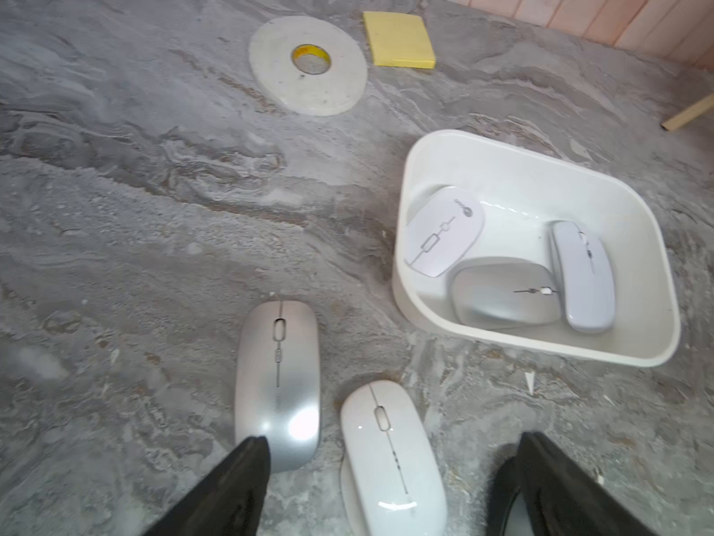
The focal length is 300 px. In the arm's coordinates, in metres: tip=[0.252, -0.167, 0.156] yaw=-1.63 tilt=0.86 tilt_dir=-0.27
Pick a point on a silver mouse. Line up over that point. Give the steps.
Silver mouse: pixel (278, 384)
Where the gripper would land: (352, 418)
Error right in the image ≈ -0.051 m
Error up in the image ≈ 0.021 m
Image right, in the arm's axes = (cos(yaw), sin(yaw)) = (cos(-1.63), sin(-1.63)) = (-0.059, -0.998)
Image up, in the arm's axes = (-sin(yaw), cos(yaw)) = (0.998, -0.059)
Move = error right × image right + error up × image up = -0.051 × (-0.059, -0.998) + 0.021 × (0.998, -0.059) = (0.024, 0.050) m
Target = tip + move = (0.252, -0.167) + (0.024, 0.050) = (0.276, -0.117) m
Length of the move = √(0.024² + 0.050²) = 0.055 m
Already lined up (within 0.02 m)? 0.055 ≥ 0.02, so no
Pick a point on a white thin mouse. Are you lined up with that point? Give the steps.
White thin mouse: pixel (587, 285)
Where the gripper would land: (352, 418)
Error right in the image ≈ 0.219 m
Error up in the image ≈ 0.105 m
Image right, in the arm's axes = (cos(yaw), sin(yaw)) = (cos(-1.63), sin(-1.63)) = (-0.059, -0.998)
Image up, in the arm's axes = (-sin(yaw), cos(yaw)) = (0.998, -0.059)
Move = error right × image right + error up × image up = 0.219 × (-0.059, -0.998) + 0.105 × (0.998, -0.059) = (0.092, -0.225) m
Target = tip + move = (0.252, -0.167) + (0.092, -0.225) = (0.344, -0.392) m
Length of the move = √(0.092² + (-0.225)²) = 0.243 m
Lined up (within 0.02 m)? 0.243 ≥ 0.02, so no
